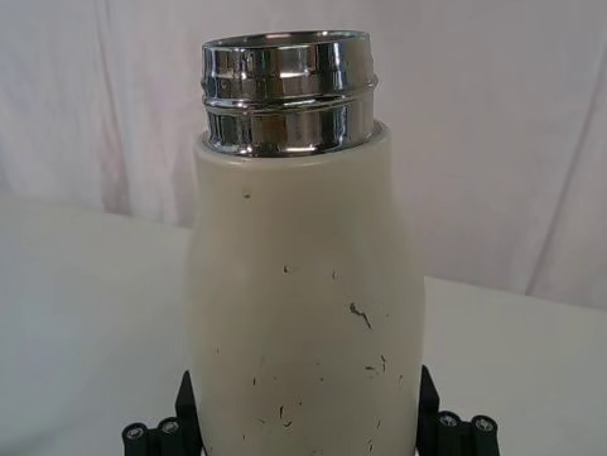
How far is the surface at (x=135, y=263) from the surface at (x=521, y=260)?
About 14.9in apart.
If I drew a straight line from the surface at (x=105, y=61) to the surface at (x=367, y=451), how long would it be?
22.9in
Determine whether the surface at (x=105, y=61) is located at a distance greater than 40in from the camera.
no
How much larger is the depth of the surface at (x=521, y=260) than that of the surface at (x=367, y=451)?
Roughly 12.9in farther from the camera.
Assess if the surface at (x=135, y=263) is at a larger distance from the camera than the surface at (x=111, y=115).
no
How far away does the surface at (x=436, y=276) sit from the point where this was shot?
Roughly 20.0in.
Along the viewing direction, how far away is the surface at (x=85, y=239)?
It's about 22.3in away.
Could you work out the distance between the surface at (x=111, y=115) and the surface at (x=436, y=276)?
That's roughly 17.1in.
